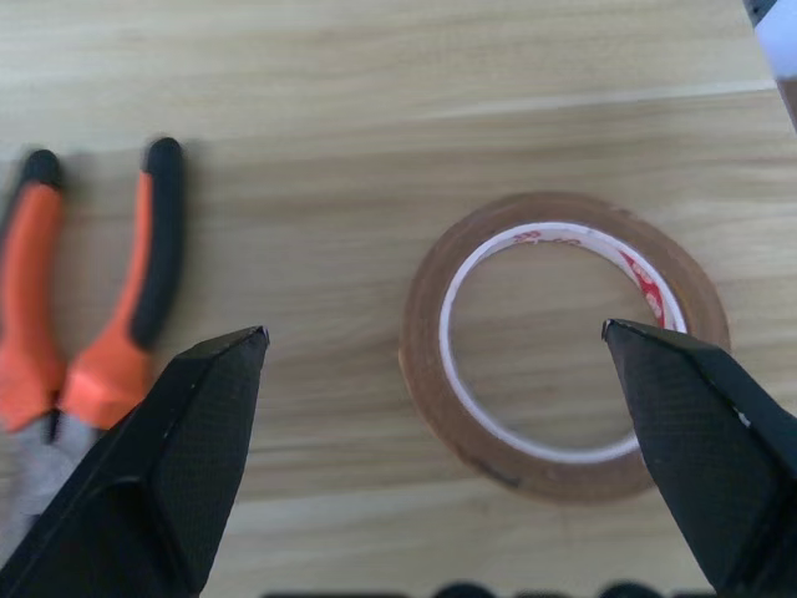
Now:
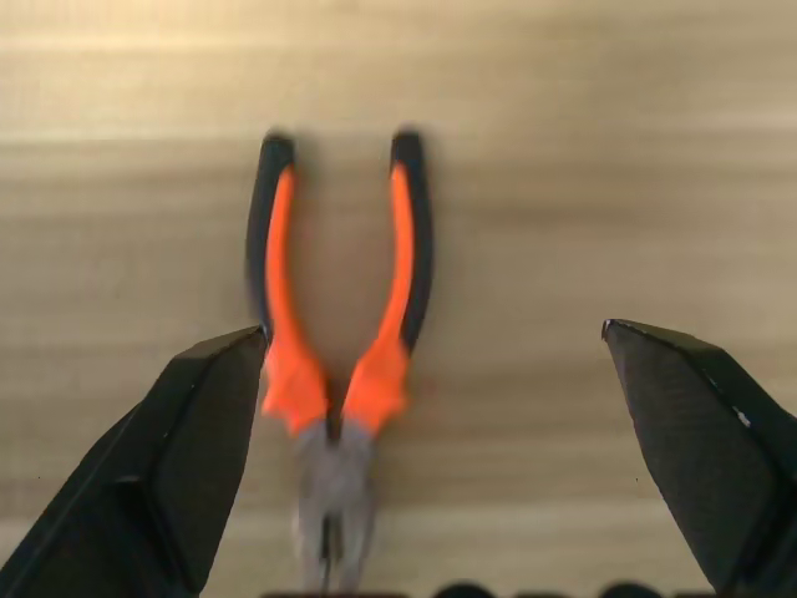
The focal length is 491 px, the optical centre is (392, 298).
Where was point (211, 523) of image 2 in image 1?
on the gripper
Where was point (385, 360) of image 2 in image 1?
[110, 355]
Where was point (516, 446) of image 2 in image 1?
[256, 438]
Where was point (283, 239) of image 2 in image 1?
[25, 247]
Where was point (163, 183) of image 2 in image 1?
out of view
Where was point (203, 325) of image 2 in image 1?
out of view
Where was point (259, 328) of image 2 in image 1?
on the gripper
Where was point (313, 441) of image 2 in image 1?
[30, 440]
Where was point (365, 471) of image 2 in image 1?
hidden
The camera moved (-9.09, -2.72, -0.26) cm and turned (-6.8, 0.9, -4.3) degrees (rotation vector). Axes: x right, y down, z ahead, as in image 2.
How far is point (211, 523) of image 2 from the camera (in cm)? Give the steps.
In image 1: it moves with the camera, so can't triangulate
Estimated depth ≈ 7.4 cm
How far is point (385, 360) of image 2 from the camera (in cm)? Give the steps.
In image 1: (110, 355)
Lens distortion: small
Corrected for the turn = (110, 355) rotated by (6.8, -0.9, 4.3) degrees = (100, 275)
Parallax in x = 100 - 385 = -285 px
Pixels from centre = 100 - 392 = -292 px
Depth = (focal length · move right - pixels from centre · move ahead) / parallax = (491 · (-9.09) - (-292) · (-0.26)) / (-285) = (-4463.19 - 75.92) / (-285) = -4539.11 / (-285) = 15.9 cm
